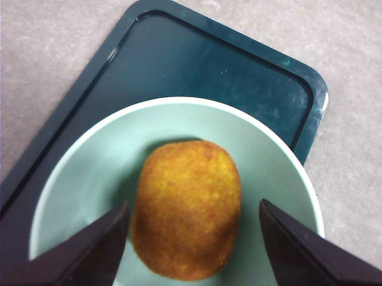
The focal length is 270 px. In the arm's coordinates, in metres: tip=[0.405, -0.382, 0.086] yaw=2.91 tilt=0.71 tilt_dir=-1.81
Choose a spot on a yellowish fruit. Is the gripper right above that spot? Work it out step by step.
Yellowish fruit: at (186, 209)
Where the gripper would land: (197, 210)
Error right in the picture: about -0.005 m
Error up in the picture: about 0.000 m
Picture right, in the arm's axes = (cos(yaw), sin(yaw)) = (cos(2.91), sin(2.91)) = (-0.973, 0.230)
Picture up, in the arm's axes = (-sin(yaw), cos(yaw)) = (-0.230, -0.973)
Move = error right * picture right + error up * picture up = -0.005 * (-0.973, 0.230) + 0.000 * (-0.230, -0.973) = (0.005, -0.001) m
Target = tip + move = (0.405, -0.382) + (0.005, -0.001) = (0.410, -0.383) m
Length of the move = sqrt(0.005^2 + (-0.001)^2) = 0.005 m
Lined up (within 0.02 m)? 0.005 < 0.02, so yes
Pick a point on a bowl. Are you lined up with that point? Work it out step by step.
Bowl: at (268, 161)
Where the gripper would land: (197, 210)
Error right in the picture: about 0.036 m
Error up in the picture: about 0.023 m
Picture right, in the arm's axes = (cos(yaw), sin(yaw)) = (cos(2.91), sin(2.91)) = (-0.973, 0.230)
Picture up, in the arm's axes = (-sin(yaw), cos(yaw)) = (-0.230, -0.973)
Move = error right * picture right + error up * picture up = 0.036 * (-0.973, 0.230) + 0.023 * (-0.230, -0.973) = (-0.040, -0.014) m
Target = tip + move = (0.405, -0.382) + (-0.040, -0.014) = (0.365, -0.396) m
Length of the move = sqrt((-0.040)^2 + (-0.014)^2) = 0.042 m
Lined up (within 0.02 m)? 0.042 >= 0.02, so no
